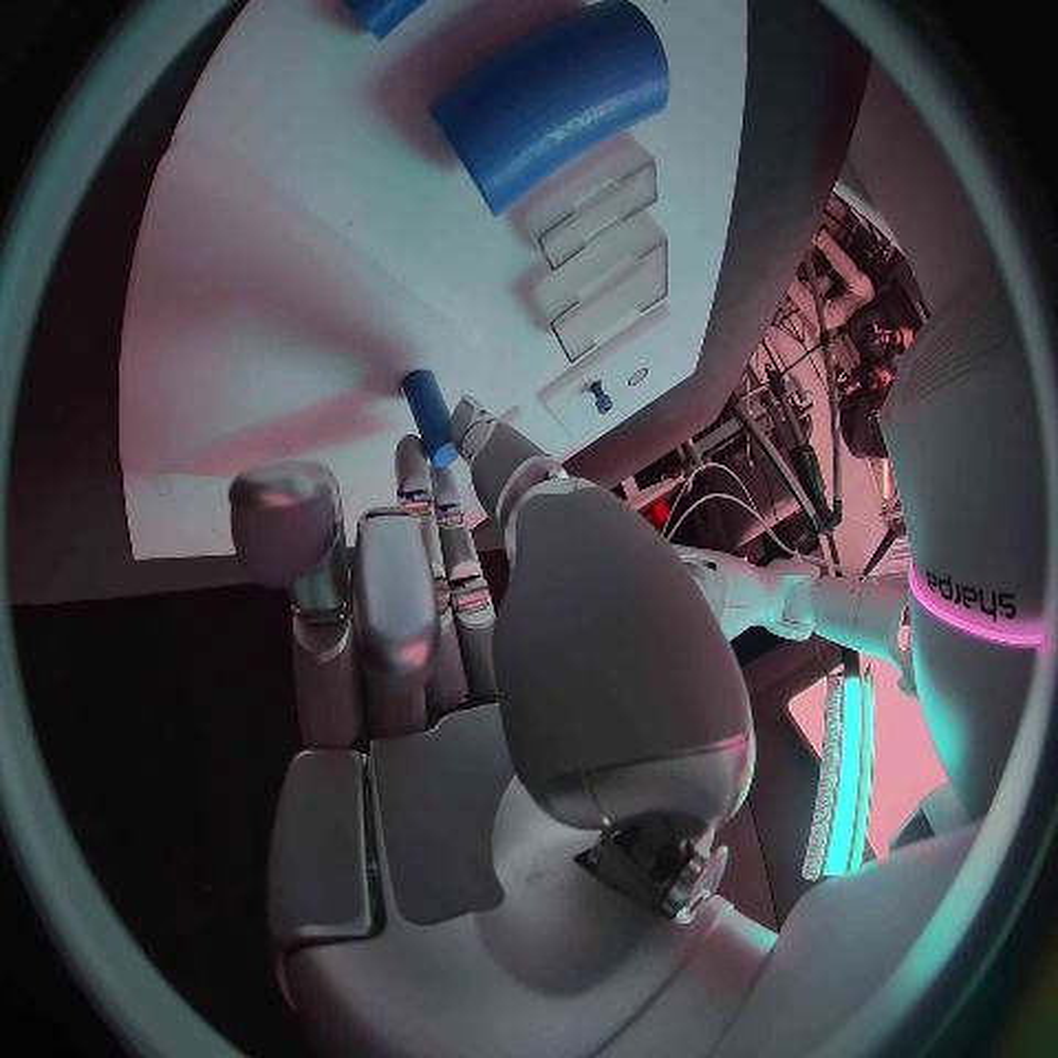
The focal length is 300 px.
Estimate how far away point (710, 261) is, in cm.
15.1
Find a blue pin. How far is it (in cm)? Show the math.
Location: (428, 417)
Edge pixels: (414, 371), (449, 466)
Size in pixels = sqrt((449 - 414)^2 + (466 - 371)^2) = 101 px
True size: about 4.6 cm
Distance = focal length * true size / size in pixels = 300 * 4.6 / 101 = 13.7 cm
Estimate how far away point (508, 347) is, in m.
0.159
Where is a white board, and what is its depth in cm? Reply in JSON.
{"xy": [287, 331], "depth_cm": 8.5}
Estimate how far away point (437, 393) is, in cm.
13.2
